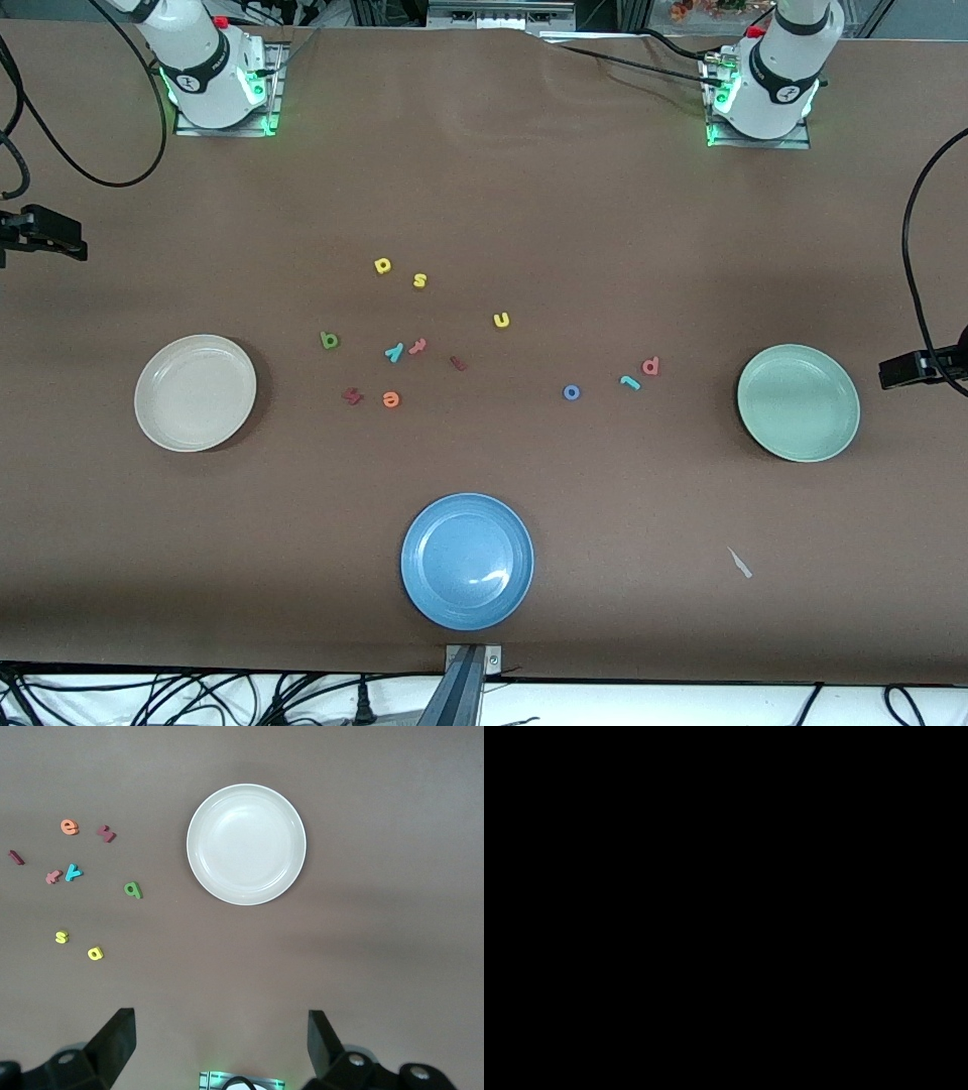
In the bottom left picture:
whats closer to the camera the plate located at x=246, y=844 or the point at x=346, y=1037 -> plate located at x=246, y=844
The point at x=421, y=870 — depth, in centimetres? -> 50.4
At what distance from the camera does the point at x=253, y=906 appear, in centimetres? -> 54.3
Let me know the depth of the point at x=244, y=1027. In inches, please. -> 24.6
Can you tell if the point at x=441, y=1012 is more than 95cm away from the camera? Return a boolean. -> false
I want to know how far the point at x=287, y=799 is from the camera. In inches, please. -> 19.1
